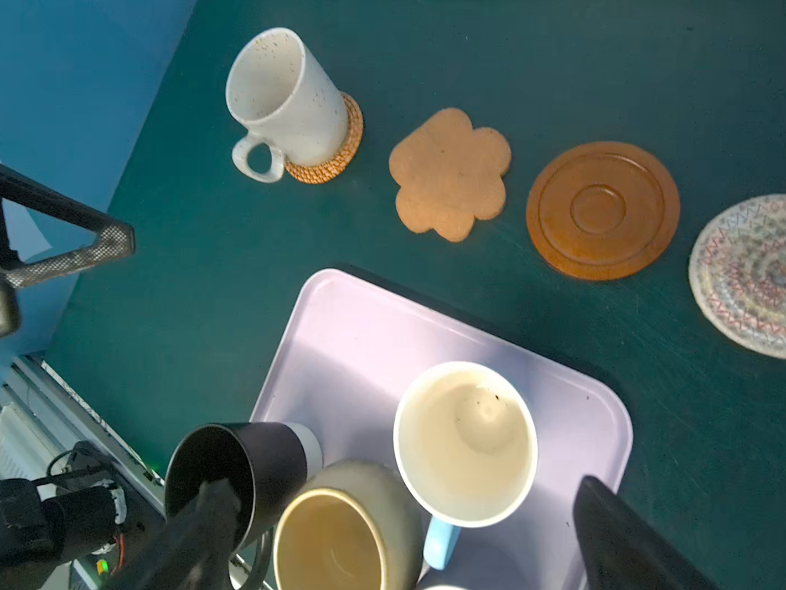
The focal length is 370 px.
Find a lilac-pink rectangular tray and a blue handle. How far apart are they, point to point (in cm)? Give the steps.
Lilac-pink rectangular tray: pixel (361, 339), depth ≈ 36.3 cm
Blue handle: pixel (442, 536), depth ≈ 21.7 cm
Difference across the image ≈ 10.7 cm
Depth difference = 36.3 − 21.7 = 14.6 cm
Straight-line distance = √(difference across the image² + depth difference²) = √(10.7² + 14.6²) = 18.1 cm
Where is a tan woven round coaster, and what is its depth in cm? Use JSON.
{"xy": [320, 173], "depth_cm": 41.7}
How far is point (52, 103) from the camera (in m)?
0.483
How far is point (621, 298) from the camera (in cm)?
29.1
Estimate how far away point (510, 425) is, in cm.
29.4
